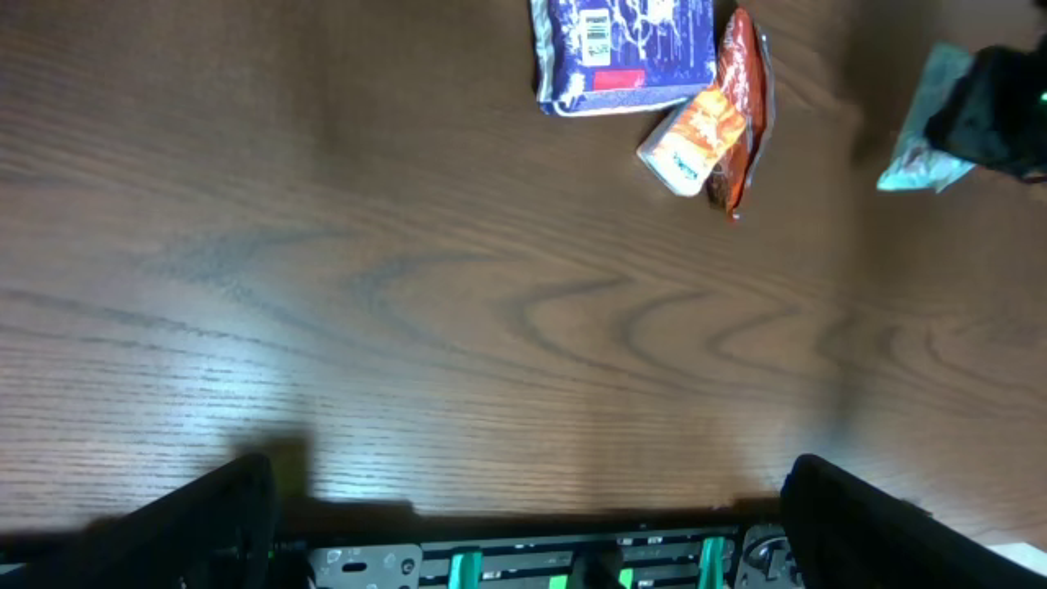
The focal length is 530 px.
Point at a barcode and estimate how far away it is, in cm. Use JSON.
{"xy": [601, 25], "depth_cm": 33.8}
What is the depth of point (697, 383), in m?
0.481
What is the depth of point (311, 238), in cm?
33.5
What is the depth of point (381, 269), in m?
0.355
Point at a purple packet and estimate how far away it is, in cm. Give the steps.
Pixel: (627, 49)
Endpoints: (539, 58), (715, 58)
Apparent size = 715 - 539 = 176 px
True size ≈ 12.5 cm
Depth = focal length × true size / apparent size = 530 × 12.5 / 176 = 37.6 cm
